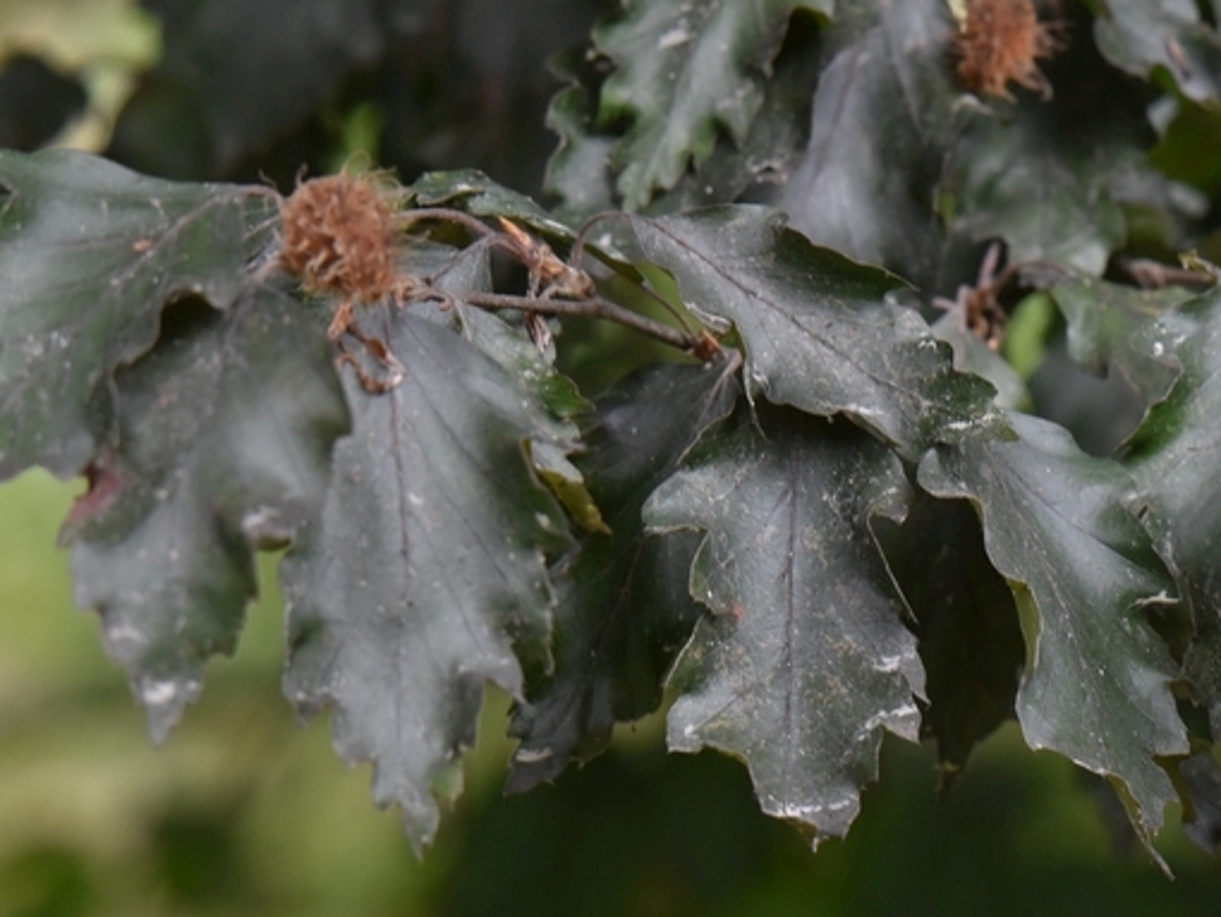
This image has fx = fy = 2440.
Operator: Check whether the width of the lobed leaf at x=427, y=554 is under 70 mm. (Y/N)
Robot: Y.
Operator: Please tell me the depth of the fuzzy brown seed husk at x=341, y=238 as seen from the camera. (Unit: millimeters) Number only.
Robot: 360
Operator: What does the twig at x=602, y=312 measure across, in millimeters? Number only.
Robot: 3
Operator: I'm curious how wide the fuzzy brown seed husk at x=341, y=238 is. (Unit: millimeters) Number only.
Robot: 20
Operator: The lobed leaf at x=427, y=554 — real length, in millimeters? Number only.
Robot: 74
